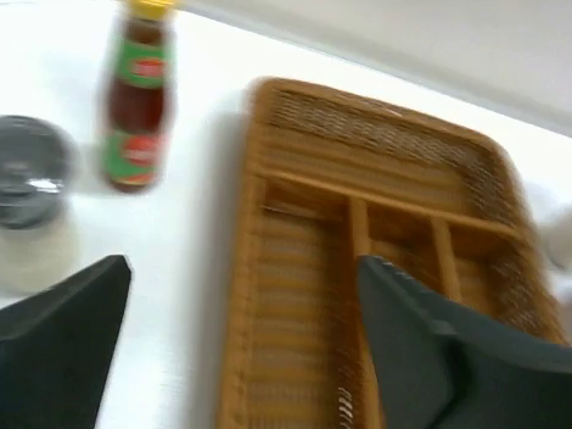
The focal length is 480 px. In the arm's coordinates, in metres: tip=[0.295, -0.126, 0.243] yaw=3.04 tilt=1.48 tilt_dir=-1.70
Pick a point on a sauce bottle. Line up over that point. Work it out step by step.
Sauce bottle: pixel (136, 116)
Spot straight below the gripper: (147, 415)
Offset right in the picture ≈ -0.044 m
Offset up in the picture ≈ 0.181 m
Picture right, in the arm's axes = (cos(yaw), sin(yaw)) = (cos(3.04), sin(3.04)) = (-0.995, 0.101)
Picture up, in the arm's axes = (-sin(yaw), cos(yaw)) = (-0.101, -0.995)
Move = offset right × picture right + offset up × picture up = -0.044 × (-0.995, 0.101) + 0.181 × (-0.101, -0.995) = (0.025, -0.185) m
New position = tip + move = (0.295, -0.126) + (0.025, -0.185) = (0.320, -0.311) m
Distance to move = √(0.025² + (-0.185)²) = 0.187 m
Already lined up (within 0.02 m)? 0.187 ≥ 0.02, so no
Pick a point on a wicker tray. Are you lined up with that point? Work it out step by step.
Wicker tray: pixel (351, 176)
Spot straight below the gripper: (147, 415)
Offset right in the picture ≈ 0.178 m
Offset up in the picture ≈ 0.243 m
Picture right, in the arm's axes = (cos(yaw), sin(yaw)) = (cos(3.04), sin(3.04)) = (-0.995, 0.101)
Picture up, in the arm's axes = (-sin(yaw), cos(yaw)) = (-0.101, -0.995)
Move = offset right × picture right + offset up × picture up = 0.178 × (-0.995, 0.101) + 0.243 × (-0.101, -0.995) = (-0.202, -0.224) m
New position = tip + move = (0.295, -0.126) + (-0.202, -0.224) = (0.093, -0.350) m
Distance to move = √((-0.202)² + (-0.224)²) = 0.302 m
Lined up (within 0.02 m)? 0.302 ≥ 0.02, so no
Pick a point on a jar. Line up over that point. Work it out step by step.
Jar: pixel (12, 159)
Spot straight below the gripper: (147, 415)
Offset right in the picture ≈ -0.104 m
Offset up in the picture ≈ 0.104 m
Picture right, in the arm's axes = (cos(yaw), sin(yaw)) = (cos(3.04), sin(3.04)) = (-0.995, 0.101)
Picture up, in the arm's axes = (-sin(yaw), cos(yaw)) = (-0.101, -0.995)
Move = offset right × picture right + offset up × picture up = -0.104 × (-0.995, 0.101) + 0.104 × (-0.101, -0.995) = (0.093, -0.114) m
New position = tip + move = (0.295, -0.126) + (0.093, -0.114) = (0.388, -0.240) m
Distance to move = √(0.093² + (-0.114)²) = 0.147 m
Already lined up (within 0.02 m)? 0.147 ≥ 0.02, so no
